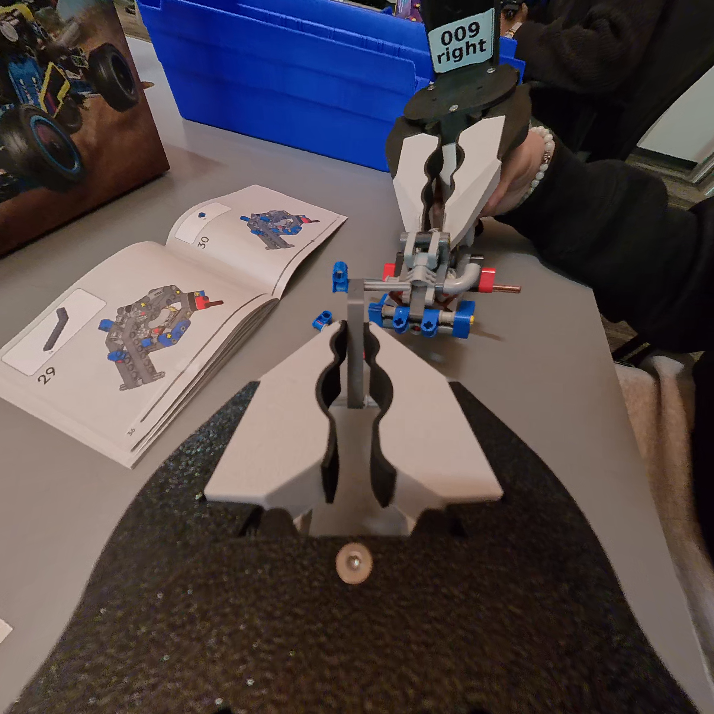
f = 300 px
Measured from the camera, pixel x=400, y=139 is 8.3 in away.
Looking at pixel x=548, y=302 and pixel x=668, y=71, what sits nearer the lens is pixel x=548, y=302.
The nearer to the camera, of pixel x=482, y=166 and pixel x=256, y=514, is pixel x=256, y=514.
